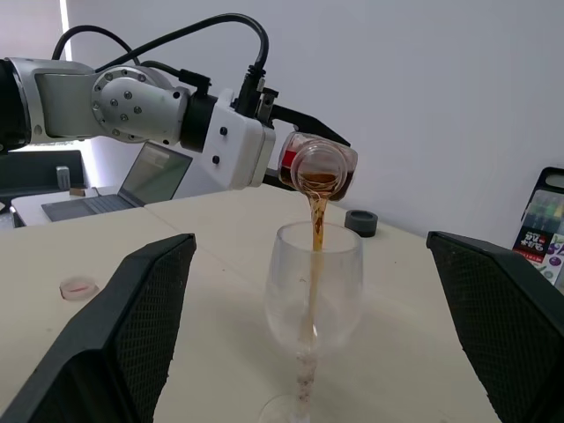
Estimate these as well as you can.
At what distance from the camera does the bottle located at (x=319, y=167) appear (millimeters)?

roughly 219 millimeters

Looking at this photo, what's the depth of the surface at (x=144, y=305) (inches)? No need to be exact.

roughly 3 inches

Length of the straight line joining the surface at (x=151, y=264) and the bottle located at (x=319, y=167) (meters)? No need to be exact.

roughly 0.16 meters

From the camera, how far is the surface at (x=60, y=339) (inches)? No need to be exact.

roughly 2 inches

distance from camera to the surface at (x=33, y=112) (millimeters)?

roughly 246 millimeters

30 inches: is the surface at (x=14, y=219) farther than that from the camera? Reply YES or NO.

YES

